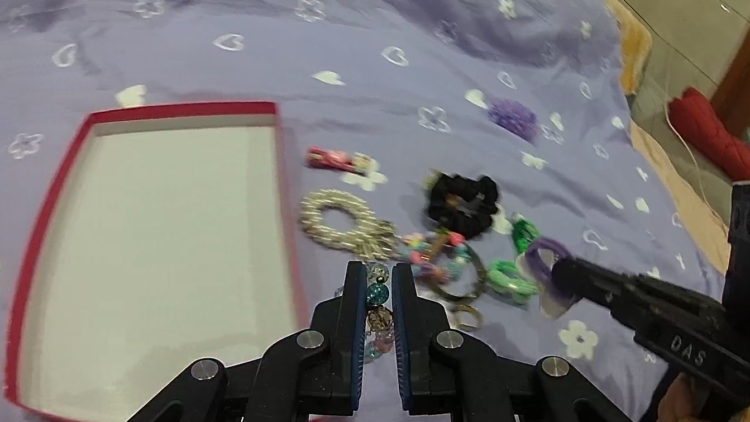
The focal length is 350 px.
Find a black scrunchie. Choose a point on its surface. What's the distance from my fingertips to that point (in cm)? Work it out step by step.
Where the fingertips would meet: pixel (376, 275), depth: about 13.1 cm
Black scrunchie: pixel (463, 207), depth: about 32.5 cm
Ahead = object depth - fingertip depth = 32.5 - 13.1 = 19.4 cm
Right of the fingertips: about 8.3 cm
Down from the fingertips: about -1.4 cm
Total distance = sqrt(ahead^2 + right^2 + down^2) = sqrt(19.4^2 + 8.3^2 + (-1.4)^2) = 21.1 cm
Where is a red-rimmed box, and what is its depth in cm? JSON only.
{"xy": [162, 257], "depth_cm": 21.4}
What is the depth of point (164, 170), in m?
0.269
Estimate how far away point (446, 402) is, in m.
0.065
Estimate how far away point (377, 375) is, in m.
0.194
